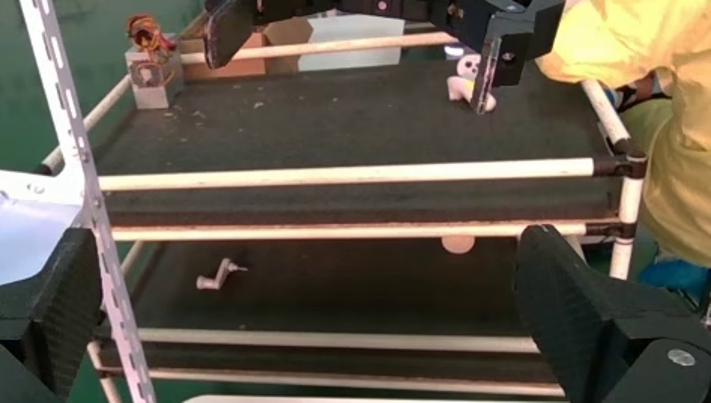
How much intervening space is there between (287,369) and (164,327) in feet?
1.012

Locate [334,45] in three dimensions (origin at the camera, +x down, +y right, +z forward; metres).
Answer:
(-0.427, -0.063, 1.810)

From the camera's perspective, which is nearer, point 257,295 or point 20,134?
point 257,295

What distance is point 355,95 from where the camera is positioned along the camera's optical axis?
5.293ft

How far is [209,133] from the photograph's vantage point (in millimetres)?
1455

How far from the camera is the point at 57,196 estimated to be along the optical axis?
63.4 cm

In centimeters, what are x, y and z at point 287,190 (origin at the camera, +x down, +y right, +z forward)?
(-2.1, -12.8, 120.3)

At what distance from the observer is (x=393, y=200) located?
3.868 feet

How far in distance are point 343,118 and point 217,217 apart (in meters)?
0.433

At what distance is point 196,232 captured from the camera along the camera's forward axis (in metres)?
1.193

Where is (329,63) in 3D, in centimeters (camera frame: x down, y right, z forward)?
(-39.4, -7.9, 188.9)

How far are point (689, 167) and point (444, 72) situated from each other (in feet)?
2.329

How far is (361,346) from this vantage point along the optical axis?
4.687 ft

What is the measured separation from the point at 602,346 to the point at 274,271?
153.9 cm

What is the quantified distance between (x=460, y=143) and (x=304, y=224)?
0.364 meters

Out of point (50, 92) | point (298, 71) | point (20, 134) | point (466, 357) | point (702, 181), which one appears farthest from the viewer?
point (20, 134)

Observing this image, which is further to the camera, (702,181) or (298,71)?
(298,71)

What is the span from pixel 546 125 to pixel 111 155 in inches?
35.87

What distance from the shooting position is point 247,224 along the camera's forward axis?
1.186 meters

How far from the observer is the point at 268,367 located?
4.553ft

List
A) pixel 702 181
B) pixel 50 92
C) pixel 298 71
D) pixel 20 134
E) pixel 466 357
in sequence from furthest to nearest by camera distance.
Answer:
pixel 20 134 > pixel 298 71 > pixel 466 357 > pixel 702 181 > pixel 50 92

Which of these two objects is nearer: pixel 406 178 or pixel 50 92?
pixel 50 92

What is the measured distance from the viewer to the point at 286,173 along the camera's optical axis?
3.824 feet
